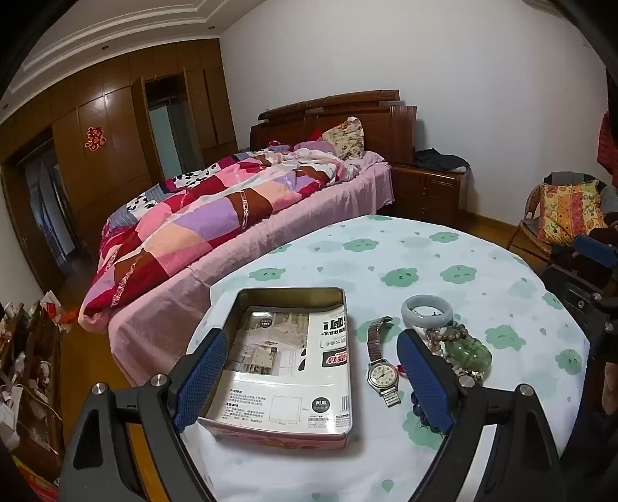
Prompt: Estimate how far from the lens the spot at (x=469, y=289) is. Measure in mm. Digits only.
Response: 324

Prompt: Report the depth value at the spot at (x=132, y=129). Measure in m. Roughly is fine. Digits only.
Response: 2.01

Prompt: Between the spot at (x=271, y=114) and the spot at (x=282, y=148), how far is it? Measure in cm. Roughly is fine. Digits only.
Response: 73

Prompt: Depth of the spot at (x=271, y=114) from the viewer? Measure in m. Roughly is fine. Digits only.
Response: 2.35

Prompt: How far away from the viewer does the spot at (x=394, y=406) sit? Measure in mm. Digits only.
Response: 210

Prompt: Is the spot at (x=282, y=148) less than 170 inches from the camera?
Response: yes

